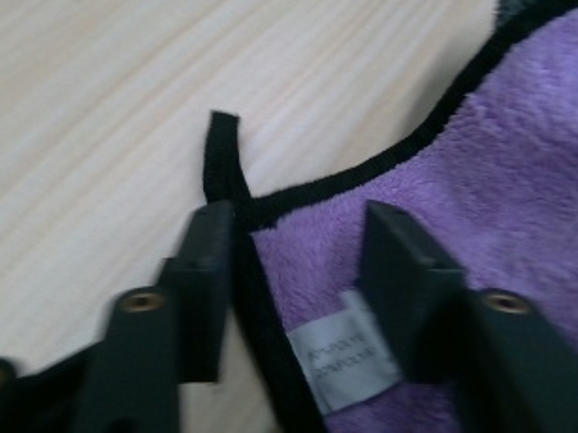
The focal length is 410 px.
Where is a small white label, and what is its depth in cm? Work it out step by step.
Position in the image: (349, 366)
Edges: (303, 370), (378, 335)
Size in pixels = √((378 - 303)² + (370 - 335)²) = 83 px
Real size ≈ 1.7 cm
Depth = focal length · real size / size in pixels = 410 · 1.7 / 83 = 8.4 cm
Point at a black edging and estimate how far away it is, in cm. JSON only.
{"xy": [260, 211], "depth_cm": 10.3}
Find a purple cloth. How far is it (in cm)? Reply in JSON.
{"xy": [531, 185], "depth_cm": 9.5}
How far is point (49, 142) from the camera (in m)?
0.139
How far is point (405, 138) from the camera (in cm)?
11.5
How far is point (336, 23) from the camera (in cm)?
15.7
